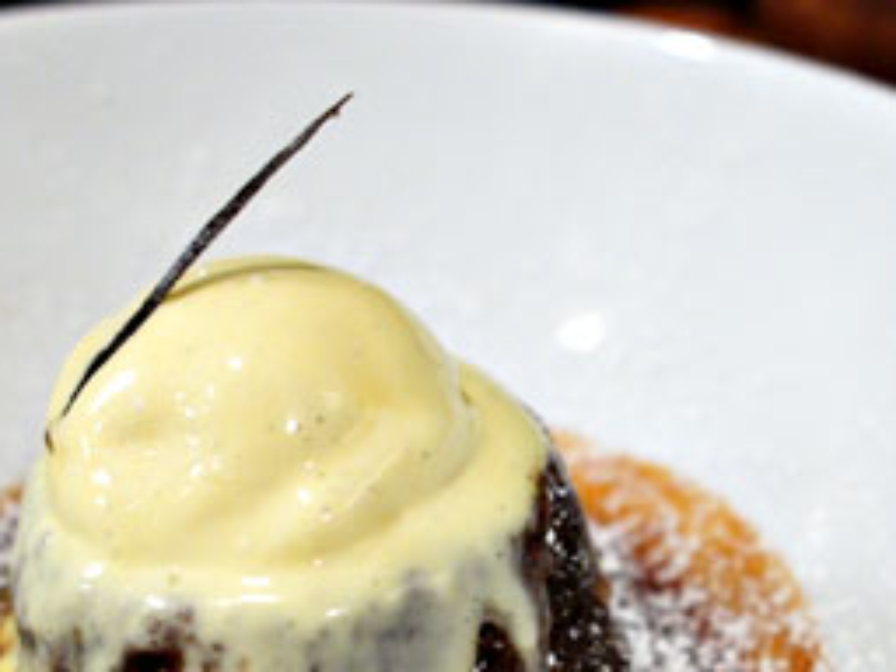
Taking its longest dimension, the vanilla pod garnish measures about 0.052 metres.
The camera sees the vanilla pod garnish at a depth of 0.298 metres.
